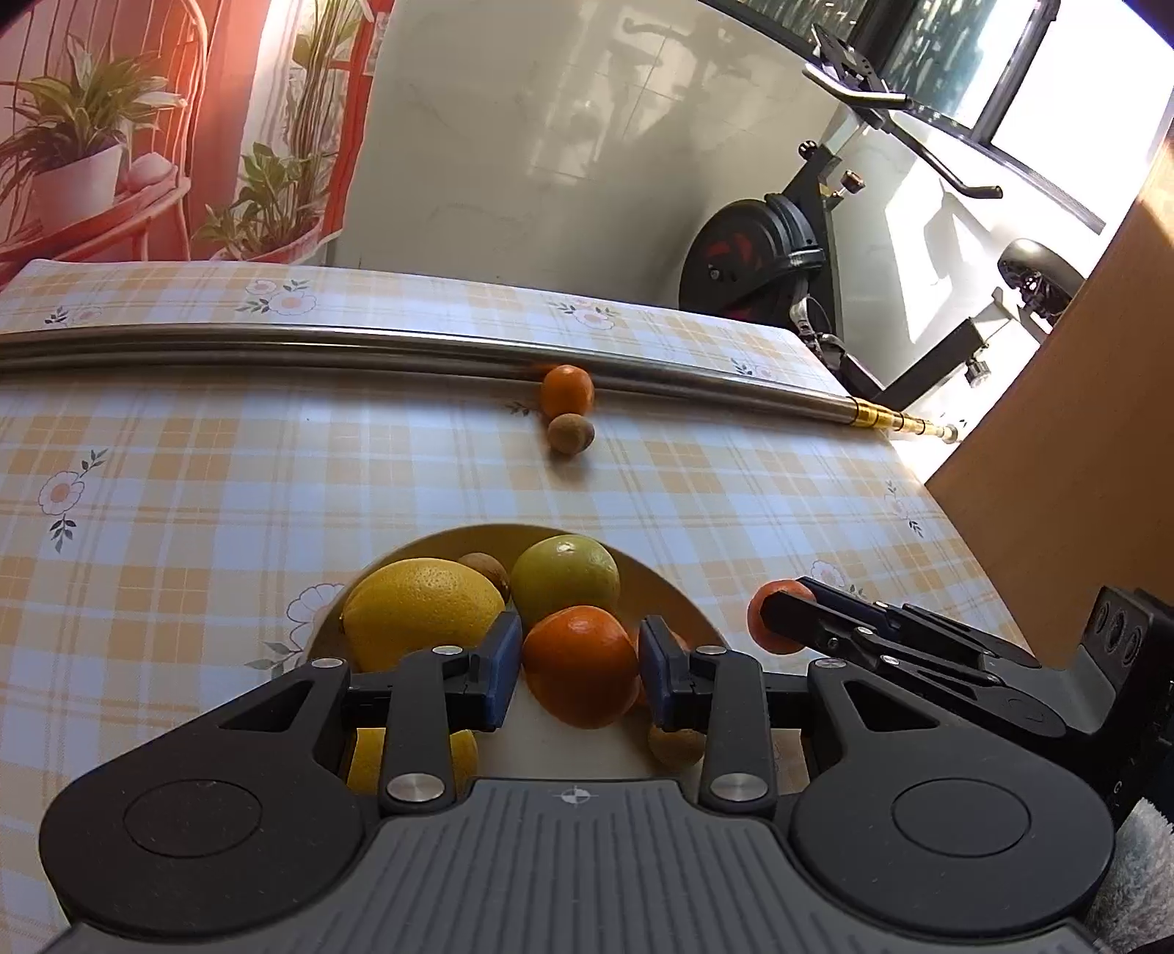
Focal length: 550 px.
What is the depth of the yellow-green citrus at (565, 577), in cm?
23.6
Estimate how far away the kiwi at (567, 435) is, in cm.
33.9
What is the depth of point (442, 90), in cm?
99.1
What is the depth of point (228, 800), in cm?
4.9
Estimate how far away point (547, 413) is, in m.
0.354
